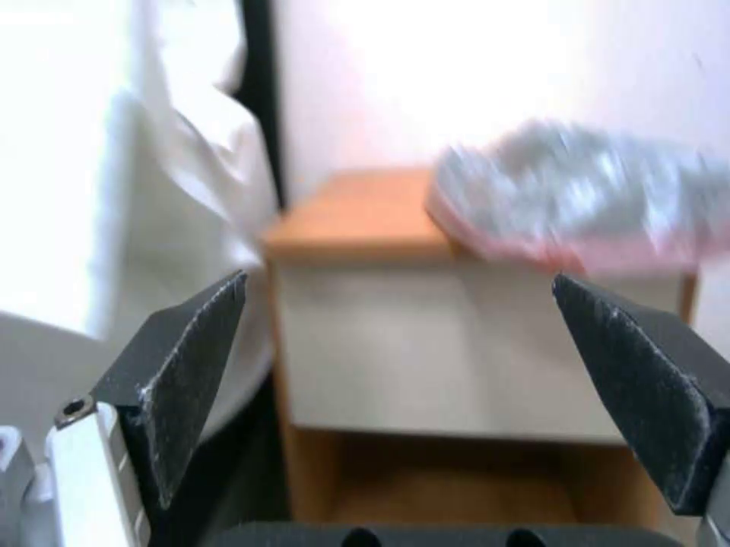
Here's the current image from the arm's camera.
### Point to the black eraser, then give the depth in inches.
Black eraser not found.

### What's the camera depth reading for the bag seen at (579, 198)?
9.3 inches.

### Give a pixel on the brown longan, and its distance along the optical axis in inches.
Not in this picture.

